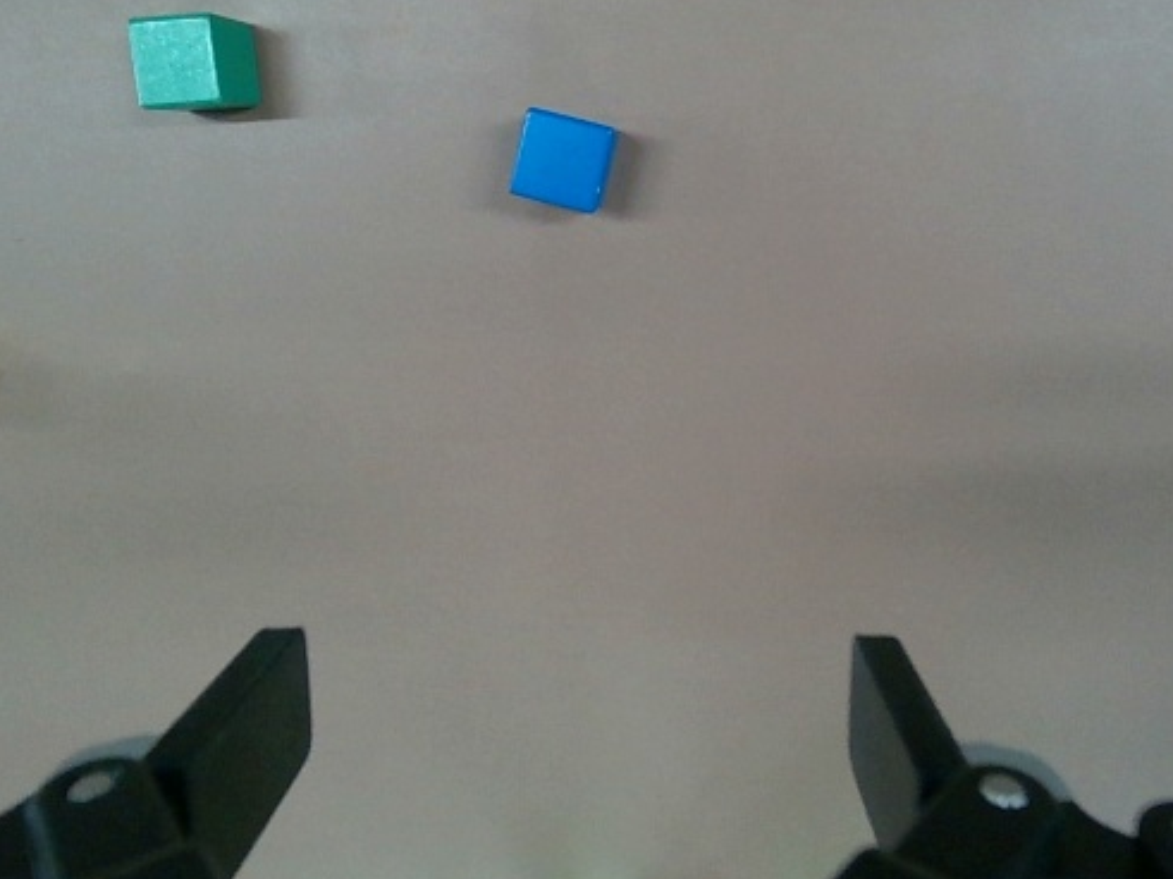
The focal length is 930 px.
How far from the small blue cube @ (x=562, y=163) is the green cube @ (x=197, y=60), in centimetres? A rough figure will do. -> 21 cm
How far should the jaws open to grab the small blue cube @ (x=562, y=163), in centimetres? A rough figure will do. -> 5 cm
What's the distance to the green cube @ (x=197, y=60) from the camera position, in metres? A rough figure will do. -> 0.52 m
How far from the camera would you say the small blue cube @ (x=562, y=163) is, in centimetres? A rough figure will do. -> 51 cm
